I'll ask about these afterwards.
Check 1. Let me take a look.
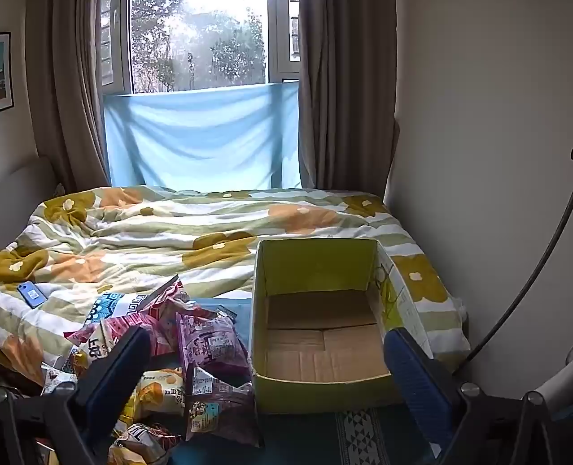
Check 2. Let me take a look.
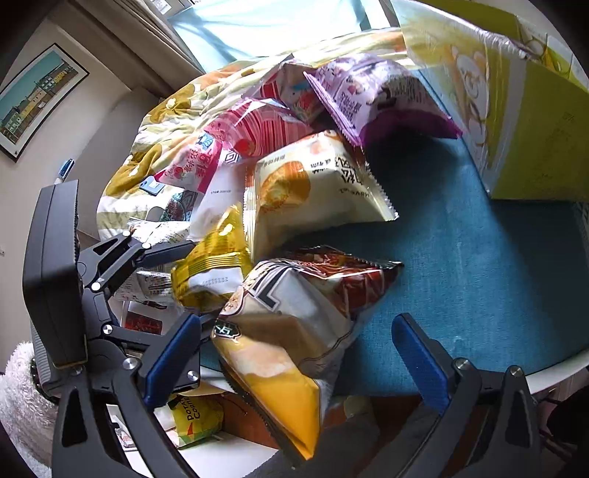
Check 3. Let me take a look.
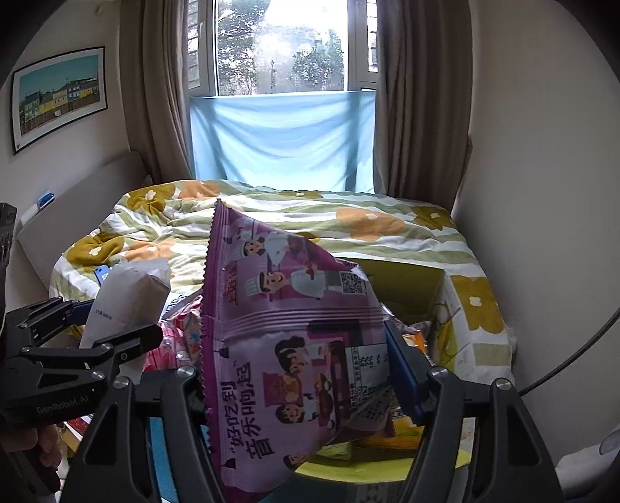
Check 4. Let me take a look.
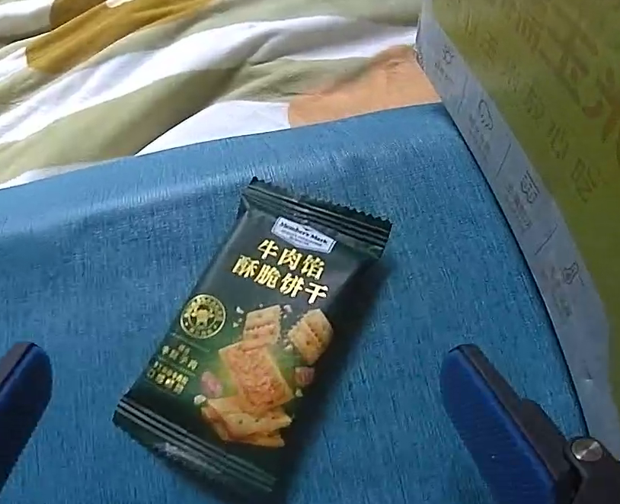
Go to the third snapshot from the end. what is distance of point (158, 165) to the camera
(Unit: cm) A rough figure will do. 77
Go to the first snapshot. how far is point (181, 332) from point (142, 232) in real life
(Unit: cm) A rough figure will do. 81
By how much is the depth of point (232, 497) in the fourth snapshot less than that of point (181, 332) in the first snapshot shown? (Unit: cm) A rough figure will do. 30
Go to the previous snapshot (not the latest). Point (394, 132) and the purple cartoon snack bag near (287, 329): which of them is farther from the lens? point (394, 132)
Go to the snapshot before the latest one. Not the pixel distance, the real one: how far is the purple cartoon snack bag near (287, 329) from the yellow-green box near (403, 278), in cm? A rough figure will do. 34
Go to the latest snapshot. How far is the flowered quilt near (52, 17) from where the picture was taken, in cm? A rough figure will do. 51
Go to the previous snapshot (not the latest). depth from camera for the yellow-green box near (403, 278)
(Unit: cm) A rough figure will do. 38
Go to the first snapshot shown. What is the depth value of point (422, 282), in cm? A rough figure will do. 87
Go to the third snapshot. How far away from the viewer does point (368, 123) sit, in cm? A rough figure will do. 122
